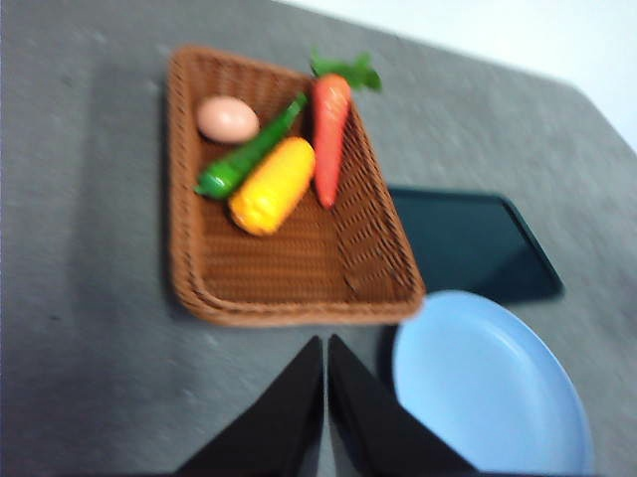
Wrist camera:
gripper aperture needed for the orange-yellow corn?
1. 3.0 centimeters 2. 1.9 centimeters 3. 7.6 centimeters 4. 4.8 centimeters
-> 4. 4.8 centimeters
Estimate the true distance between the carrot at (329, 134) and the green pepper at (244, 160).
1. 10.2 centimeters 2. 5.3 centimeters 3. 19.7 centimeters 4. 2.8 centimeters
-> 1. 10.2 centimeters
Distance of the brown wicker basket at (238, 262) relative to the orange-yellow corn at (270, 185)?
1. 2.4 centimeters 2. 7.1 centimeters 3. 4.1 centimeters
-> 2. 7.1 centimeters
